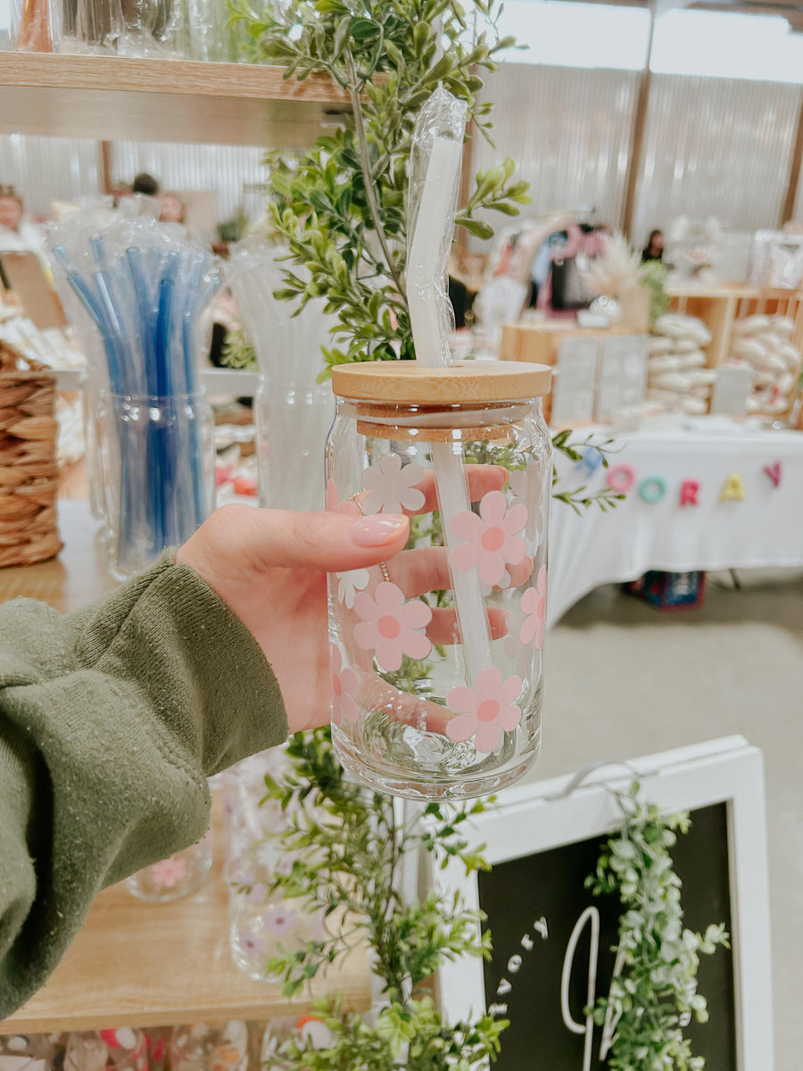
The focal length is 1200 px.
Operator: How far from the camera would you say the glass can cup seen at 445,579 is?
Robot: 45.6 cm
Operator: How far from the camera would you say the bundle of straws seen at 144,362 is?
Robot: 60.8 cm
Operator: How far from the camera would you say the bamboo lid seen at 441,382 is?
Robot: 38.1 cm
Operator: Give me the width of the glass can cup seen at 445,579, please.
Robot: 7.8 cm
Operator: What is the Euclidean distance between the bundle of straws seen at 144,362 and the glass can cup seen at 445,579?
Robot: 23.5 cm
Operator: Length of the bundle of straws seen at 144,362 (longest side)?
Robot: 16.5 cm
